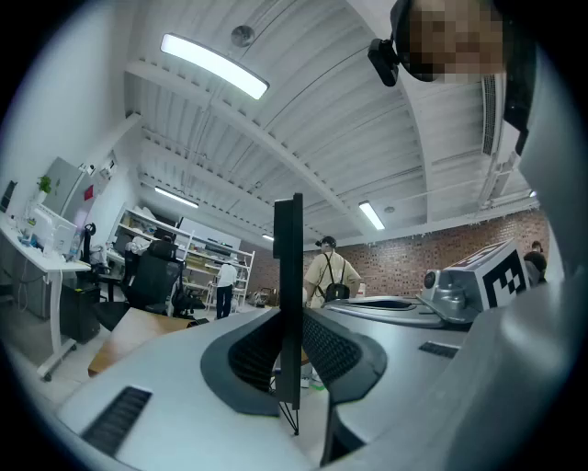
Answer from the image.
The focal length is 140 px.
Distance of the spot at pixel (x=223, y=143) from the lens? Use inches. 70.9 in.
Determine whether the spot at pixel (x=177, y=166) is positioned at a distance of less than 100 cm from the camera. No.
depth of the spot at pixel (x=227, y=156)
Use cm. 202.3 cm.
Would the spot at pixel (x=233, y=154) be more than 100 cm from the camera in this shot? Yes.
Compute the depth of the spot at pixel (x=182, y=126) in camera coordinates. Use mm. 1476 mm.
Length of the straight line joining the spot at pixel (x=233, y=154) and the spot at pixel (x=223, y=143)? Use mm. 240 mm.
